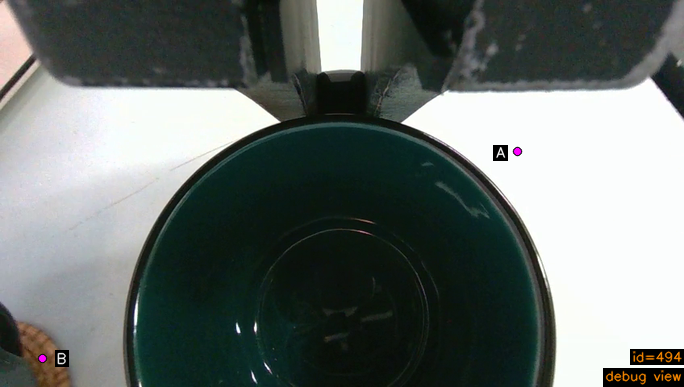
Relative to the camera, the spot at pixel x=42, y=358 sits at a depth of 18.5 centimetres.
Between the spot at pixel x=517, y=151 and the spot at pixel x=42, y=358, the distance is 28.2 centimetres.
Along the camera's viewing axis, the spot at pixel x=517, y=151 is 19.2 centimetres out.
